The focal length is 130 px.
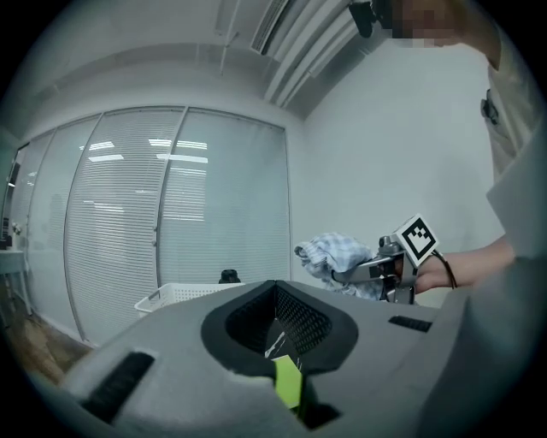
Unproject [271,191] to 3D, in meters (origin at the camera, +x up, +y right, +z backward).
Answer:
(0.241, -0.028, -1.153)

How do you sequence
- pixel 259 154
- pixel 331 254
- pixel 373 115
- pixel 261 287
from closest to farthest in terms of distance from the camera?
pixel 261 287, pixel 331 254, pixel 373 115, pixel 259 154

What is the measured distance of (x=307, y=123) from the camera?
4.627 ft

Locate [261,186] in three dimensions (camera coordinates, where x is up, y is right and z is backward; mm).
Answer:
(281, -111, -1122)

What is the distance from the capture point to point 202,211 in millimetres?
905

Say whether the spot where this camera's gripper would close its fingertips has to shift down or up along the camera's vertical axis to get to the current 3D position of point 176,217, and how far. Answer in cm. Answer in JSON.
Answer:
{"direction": "up", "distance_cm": 5.3}

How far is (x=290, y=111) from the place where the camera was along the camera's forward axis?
139.7cm

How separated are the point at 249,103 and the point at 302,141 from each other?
76.8 cm

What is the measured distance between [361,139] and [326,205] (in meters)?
0.622

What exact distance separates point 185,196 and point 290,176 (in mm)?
942

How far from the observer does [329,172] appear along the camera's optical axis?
1.094 metres

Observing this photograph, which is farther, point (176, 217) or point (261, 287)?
point (176, 217)

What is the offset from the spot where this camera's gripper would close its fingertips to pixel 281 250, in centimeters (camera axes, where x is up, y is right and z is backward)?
(-23.4, 5.5, -100.5)

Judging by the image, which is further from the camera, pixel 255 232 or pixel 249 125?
pixel 249 125

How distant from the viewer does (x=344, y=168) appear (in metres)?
0.959

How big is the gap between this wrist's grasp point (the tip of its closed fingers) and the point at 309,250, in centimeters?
14.0

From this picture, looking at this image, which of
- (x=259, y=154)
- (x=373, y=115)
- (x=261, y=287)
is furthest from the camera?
(x=259, y=154)

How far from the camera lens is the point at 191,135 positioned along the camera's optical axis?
0.922 meters

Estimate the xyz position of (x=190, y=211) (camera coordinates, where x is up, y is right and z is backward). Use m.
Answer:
(0.045, -0.632, -0.867)

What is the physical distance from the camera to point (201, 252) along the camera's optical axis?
0.861m

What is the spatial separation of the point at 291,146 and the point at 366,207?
0.987m

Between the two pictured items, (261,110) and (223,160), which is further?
(261,110)

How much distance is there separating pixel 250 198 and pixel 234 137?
2.070 feet

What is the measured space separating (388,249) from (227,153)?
4.017 feet

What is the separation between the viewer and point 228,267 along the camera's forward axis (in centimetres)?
92.2

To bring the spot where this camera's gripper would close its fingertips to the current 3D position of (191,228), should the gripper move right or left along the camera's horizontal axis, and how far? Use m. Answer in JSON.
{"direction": "left", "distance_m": 0.619}

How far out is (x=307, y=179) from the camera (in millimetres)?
1323
